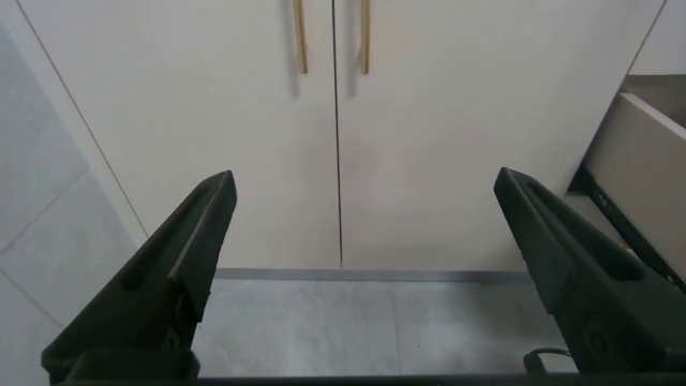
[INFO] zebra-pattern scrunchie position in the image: No zebra-pattern scrunchie visible.
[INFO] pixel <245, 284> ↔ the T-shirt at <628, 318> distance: No T-shirt visible.
